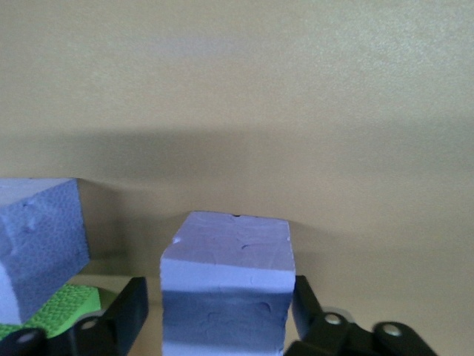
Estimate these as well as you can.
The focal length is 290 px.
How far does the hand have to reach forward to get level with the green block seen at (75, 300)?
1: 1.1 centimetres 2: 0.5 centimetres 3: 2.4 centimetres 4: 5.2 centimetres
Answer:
3
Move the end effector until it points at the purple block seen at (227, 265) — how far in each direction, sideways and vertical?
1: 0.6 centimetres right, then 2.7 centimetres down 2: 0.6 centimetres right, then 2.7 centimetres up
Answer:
2
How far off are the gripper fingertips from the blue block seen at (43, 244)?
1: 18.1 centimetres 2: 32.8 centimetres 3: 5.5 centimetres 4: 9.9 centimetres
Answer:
4
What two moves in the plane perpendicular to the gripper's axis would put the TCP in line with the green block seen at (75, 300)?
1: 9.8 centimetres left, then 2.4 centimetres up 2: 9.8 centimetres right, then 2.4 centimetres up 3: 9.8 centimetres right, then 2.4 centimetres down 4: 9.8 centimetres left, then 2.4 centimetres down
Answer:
4
